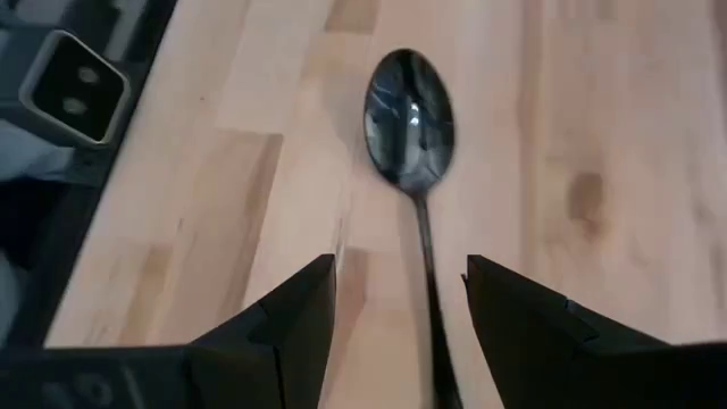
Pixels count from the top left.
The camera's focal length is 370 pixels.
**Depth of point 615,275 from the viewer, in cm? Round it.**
around 16 cm

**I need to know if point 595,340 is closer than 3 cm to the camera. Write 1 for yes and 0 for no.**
0

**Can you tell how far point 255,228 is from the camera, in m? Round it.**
around 0.18 m

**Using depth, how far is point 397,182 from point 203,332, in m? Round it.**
around 0.11 m

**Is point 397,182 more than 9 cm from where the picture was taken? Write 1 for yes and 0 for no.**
1

